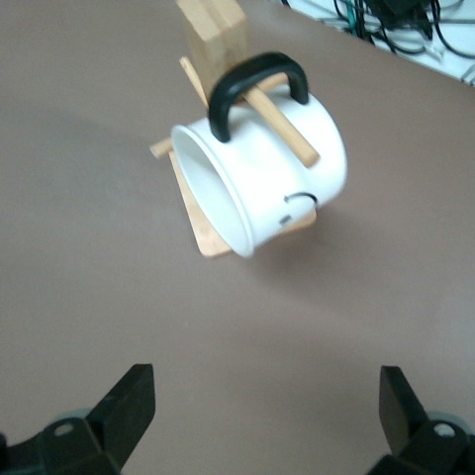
The axial distance from the jaws to the cup at (267, 168) is 7.5 centimetres.
The vertical component of the cup at (267, 168)'s offset from the gripper axis, in the wrist image, is 10.0 centimetres up.
